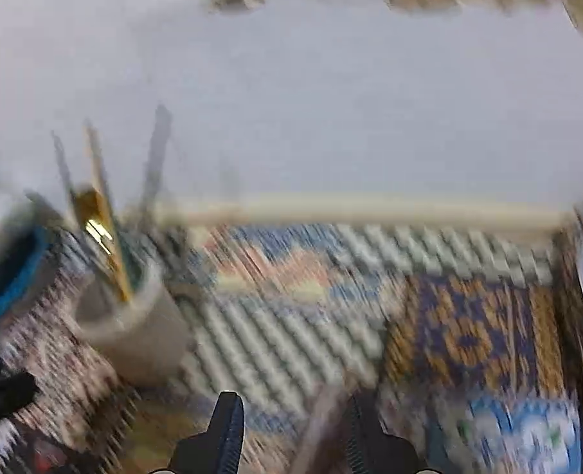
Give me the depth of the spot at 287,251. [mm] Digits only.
410
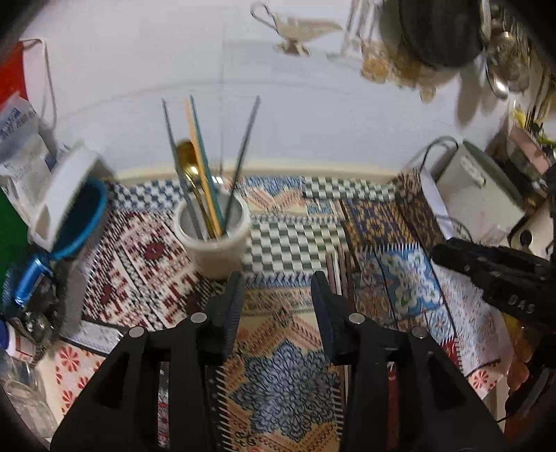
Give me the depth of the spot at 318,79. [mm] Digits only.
274
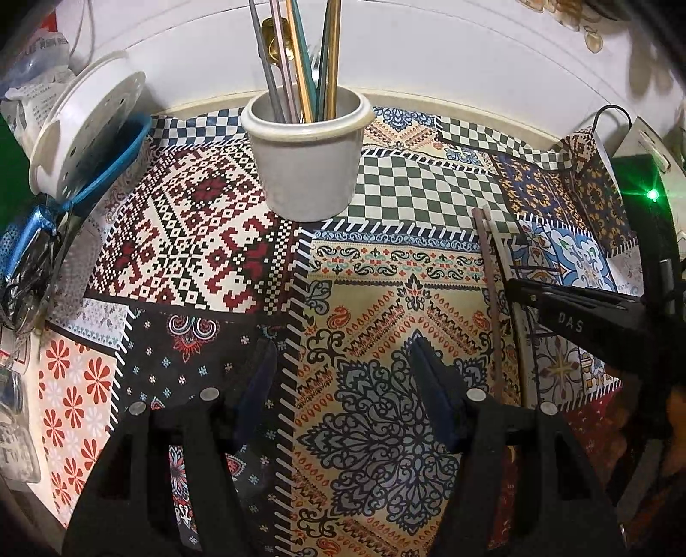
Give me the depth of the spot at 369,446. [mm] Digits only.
138
